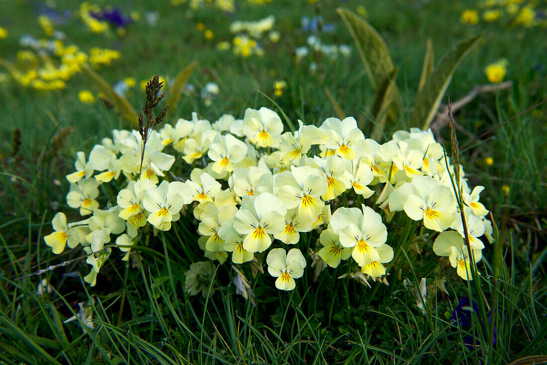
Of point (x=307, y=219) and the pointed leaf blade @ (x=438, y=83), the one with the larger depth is the pointed leaf blade @ (x=438, y=83).
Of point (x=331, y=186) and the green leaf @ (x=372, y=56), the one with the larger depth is the green leaf @ (x=372, y=56).
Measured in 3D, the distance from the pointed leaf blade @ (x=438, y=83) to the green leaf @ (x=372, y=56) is 5.2 centimeters.
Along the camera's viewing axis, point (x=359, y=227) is 17.3 centimeters out.
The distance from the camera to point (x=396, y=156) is 18.7 centimeters.
